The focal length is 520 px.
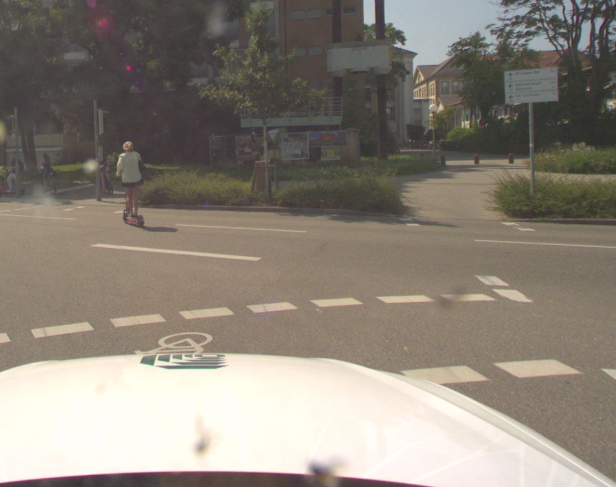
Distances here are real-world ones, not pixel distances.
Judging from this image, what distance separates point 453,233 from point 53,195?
15135 mm

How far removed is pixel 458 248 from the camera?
30.4 ft

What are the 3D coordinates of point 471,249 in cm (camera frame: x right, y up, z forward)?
(244, -2, 930)

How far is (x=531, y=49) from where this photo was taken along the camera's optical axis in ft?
143

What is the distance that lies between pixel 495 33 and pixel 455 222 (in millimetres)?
33828

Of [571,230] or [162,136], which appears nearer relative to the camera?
[571,230]

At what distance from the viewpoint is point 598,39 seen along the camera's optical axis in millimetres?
39483

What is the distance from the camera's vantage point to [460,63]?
49.8m

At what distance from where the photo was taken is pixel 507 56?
50.0 meters

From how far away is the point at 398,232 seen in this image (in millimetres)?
11079

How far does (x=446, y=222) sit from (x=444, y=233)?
5.67ft

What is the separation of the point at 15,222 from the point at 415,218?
9.68 metres

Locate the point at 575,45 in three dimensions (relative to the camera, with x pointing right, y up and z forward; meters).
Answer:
(19.17, 14.82, 42.86)

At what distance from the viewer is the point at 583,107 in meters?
41.4

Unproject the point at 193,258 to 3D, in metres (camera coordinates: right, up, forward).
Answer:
(-1.75, -0.24, 7.74)

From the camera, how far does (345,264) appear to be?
25.5 feet

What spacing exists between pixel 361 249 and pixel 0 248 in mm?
6127

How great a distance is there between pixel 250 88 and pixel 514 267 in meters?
8.67

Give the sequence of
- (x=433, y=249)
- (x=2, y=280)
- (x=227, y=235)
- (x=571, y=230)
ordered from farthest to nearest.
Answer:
(x=571, y=230), (x=227, y=235), (x=433, y=249), (x=2, y=280)

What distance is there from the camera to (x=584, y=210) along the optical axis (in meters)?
13.0

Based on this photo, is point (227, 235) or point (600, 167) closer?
point (227, 235)

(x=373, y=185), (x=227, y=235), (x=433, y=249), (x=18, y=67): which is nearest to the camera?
(x=433, y=249)

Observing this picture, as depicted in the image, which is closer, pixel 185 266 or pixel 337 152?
pixel 185 266
